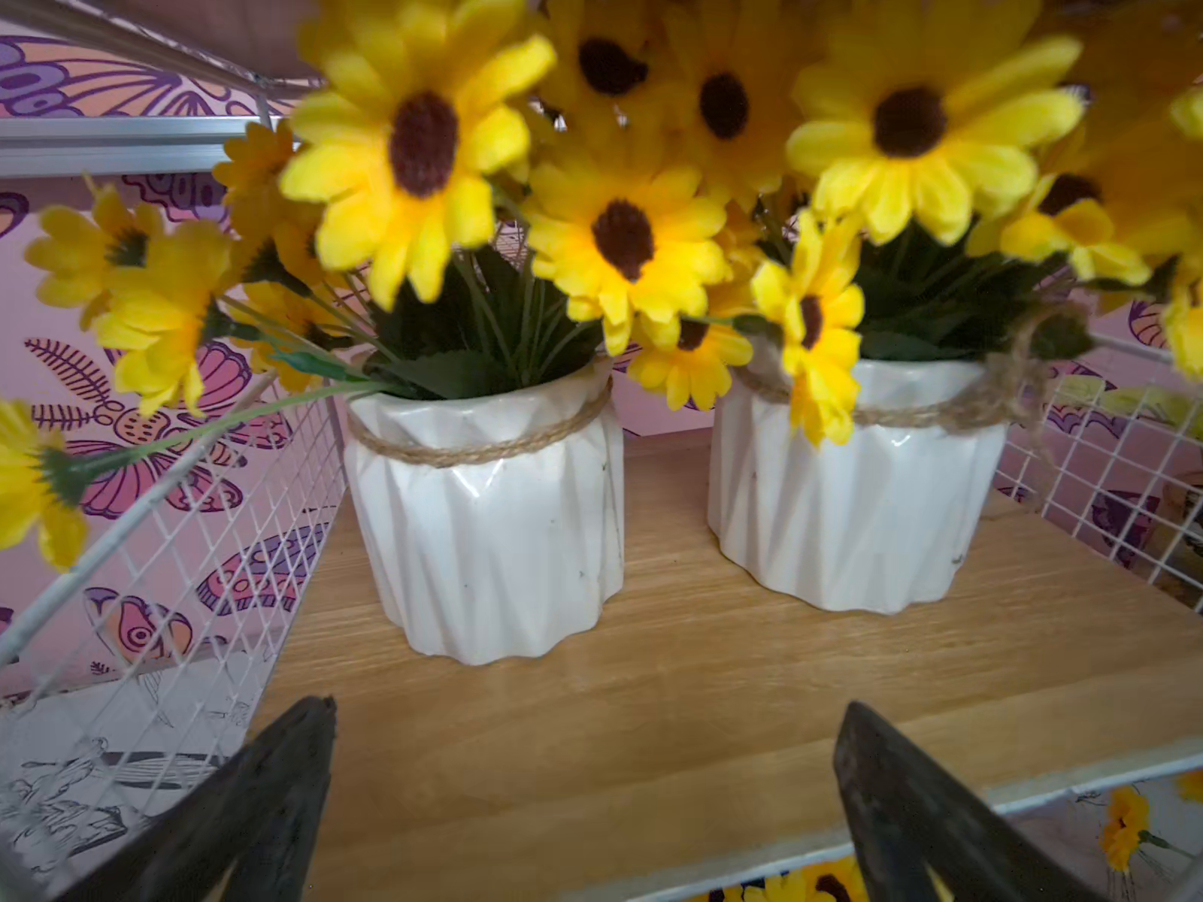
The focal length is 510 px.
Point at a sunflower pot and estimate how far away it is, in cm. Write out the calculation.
Pixel: (495, 540)
Opposite edges: (365, 540), (623, 499)
Size in the image = sqrt((623 - 365)^2 + (540 - 499)^2) = 261 px
Physical size ≈ 7.8 cm
Distance = focal length * physical size / size in the image = 510 * 7.8 / 261 = 15.2 cm
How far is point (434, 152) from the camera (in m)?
0.08
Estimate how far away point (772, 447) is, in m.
0.16
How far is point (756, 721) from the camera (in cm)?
13.8
